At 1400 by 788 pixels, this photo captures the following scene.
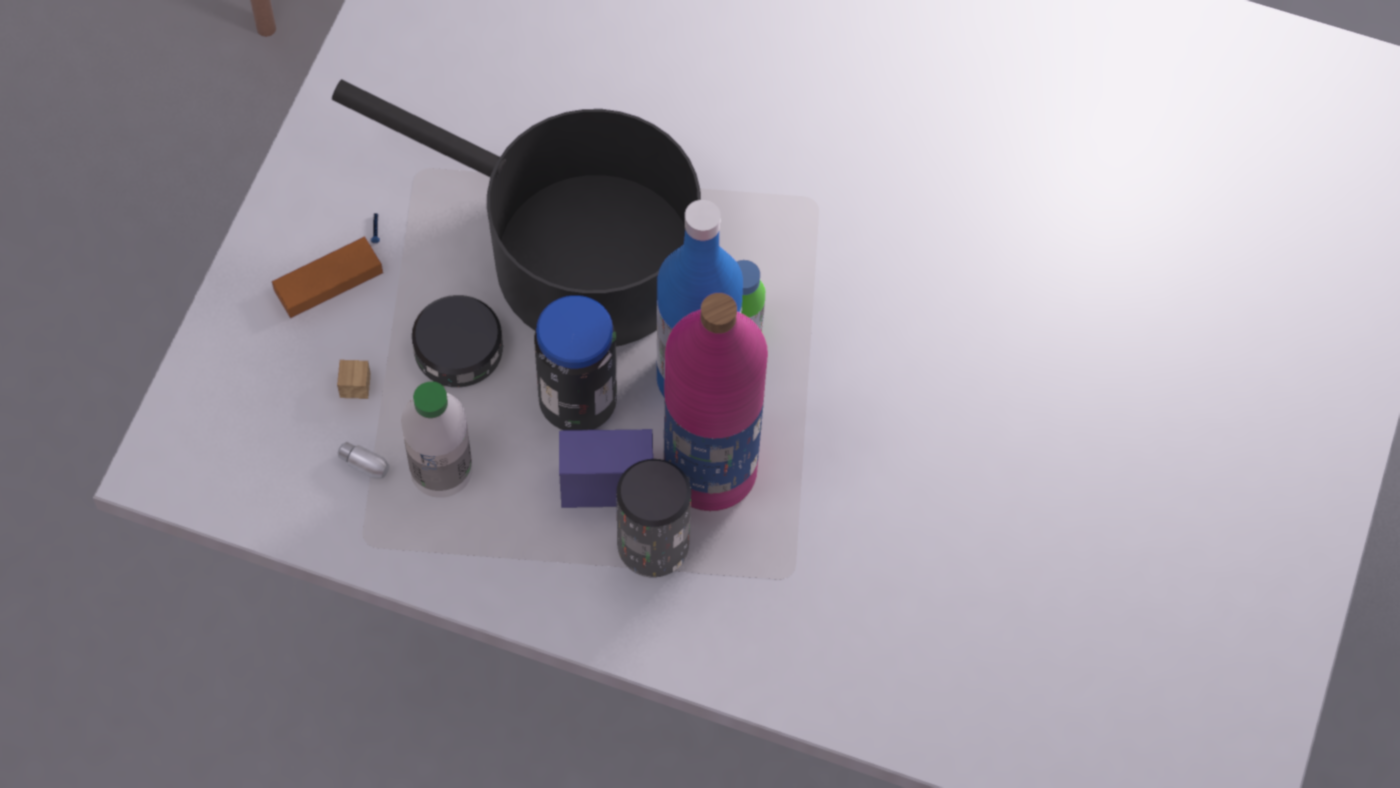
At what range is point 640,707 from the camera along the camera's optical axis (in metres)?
3.386

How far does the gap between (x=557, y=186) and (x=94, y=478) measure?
112.5 centimetres

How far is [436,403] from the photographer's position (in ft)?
7.792

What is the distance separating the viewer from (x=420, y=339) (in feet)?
8.312

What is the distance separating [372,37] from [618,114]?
0.320 metres

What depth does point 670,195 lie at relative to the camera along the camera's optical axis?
2625mm

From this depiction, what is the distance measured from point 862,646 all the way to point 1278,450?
444 mm

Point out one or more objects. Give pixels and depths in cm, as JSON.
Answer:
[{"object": "plug", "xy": [363, 460], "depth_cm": 249.1}, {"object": "box", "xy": [598, 463], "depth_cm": 243.5}]

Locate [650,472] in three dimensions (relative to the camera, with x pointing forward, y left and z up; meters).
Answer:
(2.380, 0.044, -0.069)

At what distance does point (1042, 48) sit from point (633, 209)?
45.7 centimetres

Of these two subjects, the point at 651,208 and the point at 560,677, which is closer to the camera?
the point at 651,208

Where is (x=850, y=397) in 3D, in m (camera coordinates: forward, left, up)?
(2.555, -0.142, -0.003)

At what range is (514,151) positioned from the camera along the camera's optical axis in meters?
2.549

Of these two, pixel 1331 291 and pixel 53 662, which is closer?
pixel 1331 291

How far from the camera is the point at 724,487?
2.455 meters

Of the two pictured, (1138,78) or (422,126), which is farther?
(1138,78)

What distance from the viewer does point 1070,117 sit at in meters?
2.701

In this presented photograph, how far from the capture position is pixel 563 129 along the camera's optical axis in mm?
2574
